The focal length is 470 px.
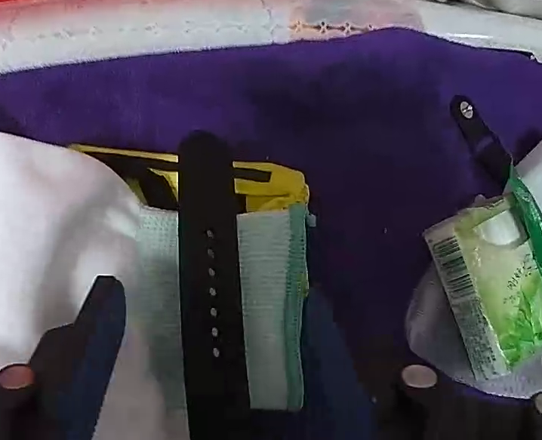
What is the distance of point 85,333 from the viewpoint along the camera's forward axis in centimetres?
8.8

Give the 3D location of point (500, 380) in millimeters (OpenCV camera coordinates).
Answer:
(104, 73, 181)

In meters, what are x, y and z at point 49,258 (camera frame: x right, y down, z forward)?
(-0.056, 0.011, 0.108)

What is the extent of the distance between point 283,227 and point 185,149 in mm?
42

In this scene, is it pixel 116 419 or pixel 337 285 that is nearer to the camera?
pixel 116 419

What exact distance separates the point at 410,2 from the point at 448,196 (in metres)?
0.116

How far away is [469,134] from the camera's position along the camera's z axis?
0.816 ft

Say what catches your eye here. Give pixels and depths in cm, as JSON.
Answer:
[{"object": "black watch strap", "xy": [214, 294], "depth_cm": 13.8}, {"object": "white cloth", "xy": [44, 219], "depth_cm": 11.0}, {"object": "purple towel", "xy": [375, 129], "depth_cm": 23.0}, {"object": "rolled printed sheet", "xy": [148, 16], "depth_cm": 19.0}, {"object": "pale green cloth", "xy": [269, 288], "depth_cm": 14.9}]

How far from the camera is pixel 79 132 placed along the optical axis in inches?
6.96

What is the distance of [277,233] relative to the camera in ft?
0.503

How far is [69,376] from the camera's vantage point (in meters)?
0.076

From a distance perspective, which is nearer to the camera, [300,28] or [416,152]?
[300,28]

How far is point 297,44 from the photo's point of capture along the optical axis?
20.0cm

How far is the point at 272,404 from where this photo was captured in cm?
14.6

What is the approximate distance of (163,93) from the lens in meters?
0.185

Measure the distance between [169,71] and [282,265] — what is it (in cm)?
9.5

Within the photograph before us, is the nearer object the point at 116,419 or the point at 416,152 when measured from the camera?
the point at 116,419

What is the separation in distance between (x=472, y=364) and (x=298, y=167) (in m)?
0.121
